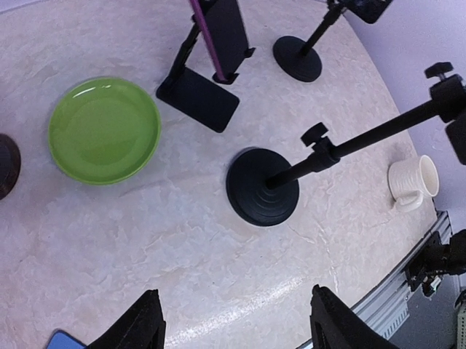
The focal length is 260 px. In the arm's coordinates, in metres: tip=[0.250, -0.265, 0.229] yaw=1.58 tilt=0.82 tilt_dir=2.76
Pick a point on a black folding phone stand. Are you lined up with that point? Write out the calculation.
Black folding phone stand: pixel (263, 187)
Spot straight below the gripper: (167, 266)
Gap right in the image ≈ 0.125 m
Gap up in the image ≈ 0.105 m
Image right, in the arm's axes = (cos(yaw), sin(yaw)) = (cos(1.58), sin(1.58)) = (-0.009, 1.000)
Image up, in the arm's axes = (-sin(yaw), cos(yaw)) = (-1.000, -0.009)
Move = gap right × image right + gap up × image up = 0.125 × (-0.009, 1.000) + 0.105 × (-1.000, -0.009) = (-0.106, 0.124) m
New position = tip + move = (0.250, -0.265) + (-0.106, 0.124) = (0.144, -0.141) m
Length of the move = √((-0.106)² + 0.124²) = 0.163 m
Lined up (within 0.02 m)? 0.163 ≥ 0.02, so no
